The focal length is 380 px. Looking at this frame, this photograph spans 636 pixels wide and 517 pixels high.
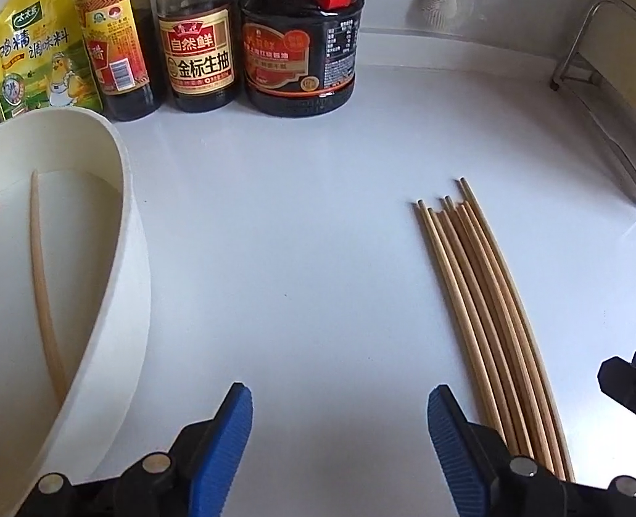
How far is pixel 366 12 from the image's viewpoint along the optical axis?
33.3cm

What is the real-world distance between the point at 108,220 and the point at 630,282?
0.41 metres

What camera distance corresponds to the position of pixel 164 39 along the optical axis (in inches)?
10.23

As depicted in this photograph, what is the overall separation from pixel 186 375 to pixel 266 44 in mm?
241

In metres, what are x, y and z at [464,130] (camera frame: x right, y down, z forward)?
(0.134, -0.122, 0.320)

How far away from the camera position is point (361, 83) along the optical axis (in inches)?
13.92

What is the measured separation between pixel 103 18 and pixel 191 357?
271 millimetres

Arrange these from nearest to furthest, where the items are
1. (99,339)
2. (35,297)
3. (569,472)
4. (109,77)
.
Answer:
1. (99,339)
2. (569,472)
3. (35,297)
4. (109,77)

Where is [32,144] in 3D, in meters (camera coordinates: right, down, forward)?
(-0.226, -0.097, 0.227)

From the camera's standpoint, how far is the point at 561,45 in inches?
13.92

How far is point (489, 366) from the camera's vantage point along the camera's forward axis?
0.20 meters

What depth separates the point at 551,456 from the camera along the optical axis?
6.58 inches

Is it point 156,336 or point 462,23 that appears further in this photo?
point 462,23

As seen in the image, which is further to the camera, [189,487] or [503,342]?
[503,342]

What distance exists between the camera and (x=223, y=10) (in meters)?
0.25

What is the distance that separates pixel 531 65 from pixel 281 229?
39.0 centimetres

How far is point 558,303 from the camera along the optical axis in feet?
0.74

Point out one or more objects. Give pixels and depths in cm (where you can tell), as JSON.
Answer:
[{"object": "dark jug", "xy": [301, 6], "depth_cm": 23.3}, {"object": "glossy white tabletop", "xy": [316, 265], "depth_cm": 23.6}, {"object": "yellow pouch", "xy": [33, 55]}]
